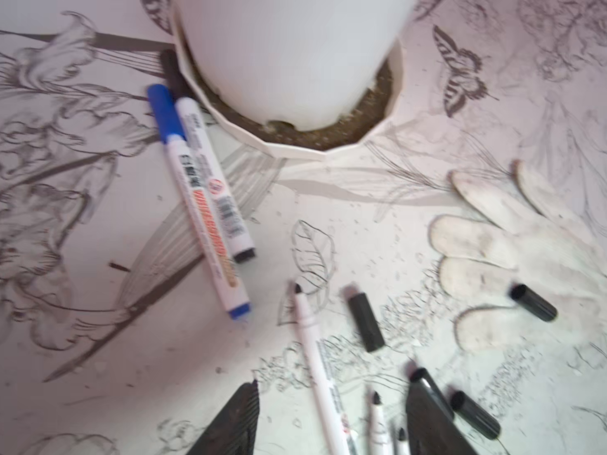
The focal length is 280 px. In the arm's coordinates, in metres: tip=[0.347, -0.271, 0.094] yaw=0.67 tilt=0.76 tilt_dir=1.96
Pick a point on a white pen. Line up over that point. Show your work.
White pen: at (327, 394)
Spot straight below the gripper: (294, 365)
Gap right in the image ≈ 0.018 m
Gap up in the image ≈ -0.014 m
Image right, in the arm's axes = (cos(yaw), sin(yaw)) = (cos(0.67), sin(0.67)) = (0.784, 0.621)
Image up, in the arm's axes = (-sin(yaw), cos(yaw)) = (-0.621, 0.784)
Move = gap right × image right + gap up × image up = 0.018 × (0.784, 0.621) + (-0.014) × (-0.621, 0.784) = (0.023, 0.000) m
Goal = tip + move = (0.347, -0.271) + (0.023, 0.000) = (0.370, -0.271) m
Length of the move = √(0.023² + 0.000²) = 0.023 m
Lined up to begin with (within 0.02 m)? 0.023 ≥ 0.02, so no
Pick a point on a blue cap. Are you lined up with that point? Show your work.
Blue cap: at (170, 126)
Spot straight below the gripper: (294, 365)
Gap right in the image ≈ -0.082 m
Gap up in the image ≈ 0.133 m
Image right, in the arm's axes = (cos(yaw), sin(yaw)) = (cos(0.67), sin(0.67)) = (0.784, 0.621)
Image up, in the arm's axes = (-sin(yaw), cos(yaw)) = (-0.621, 0.784)
Move = gap right × image right + gap up × image up = -0.082 × (0.784, 0.621) + 0.133 × (-0.621, 0.784) = (-0.147, 0.053) m
Goal = tip + move = (0.347, -0.271) + (-0.147, 0.053) = (0.200, -0.218) m
Length of the move = √((-0.147)² + 0.053²) = 0.156 m
Lined up (within 0.02 m)? 0.156 ≥ 0.02, so no
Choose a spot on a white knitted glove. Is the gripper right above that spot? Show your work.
White knitted glove: at (538, 250)
Spot straight below the gripper: (294, 365)
Gap right in the image ≈ 0.204 m
Gap up in the image ≈ 0.078 m
Image right, in the arm's axes = (cos(yaw), sin(yaw)) = (cos(0.67), sin(0.67)) = (0.784, 0.621)
Image up, in the arm's axes = (-sin(yaw), cos(yaw)) = (-0.621, 0.784)
Move = gap right × image right + gap up × image up = 0.204 × (0.784, 0.621) + 0.078 × (-0.621, 0.784) = (0.111, 0.188) m
Goal = tip + move = (0.347, -0.271) + (0.111, 0.188) = (0.458, -0.083) m
Length of the move = √(0.111² + 0.188²) = 0.218 m
Lined up (within 0.02 m)? 0.218 ≥ 0.02, so no
